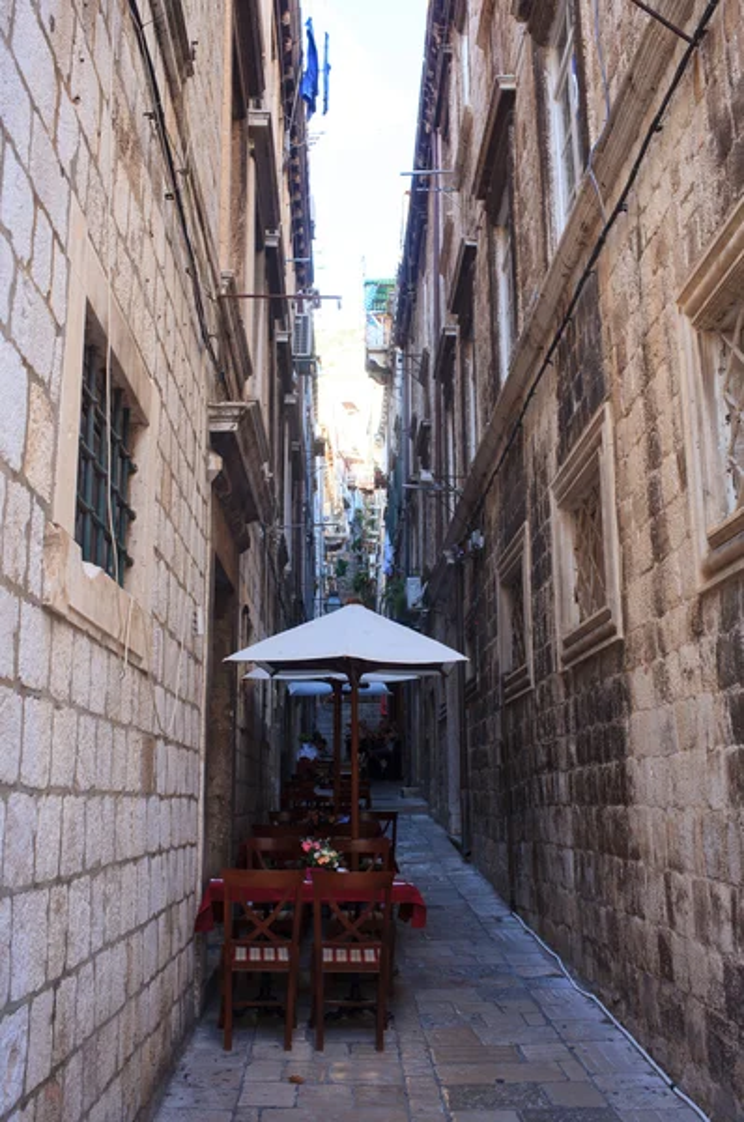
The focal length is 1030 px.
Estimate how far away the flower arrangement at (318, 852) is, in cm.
646.5
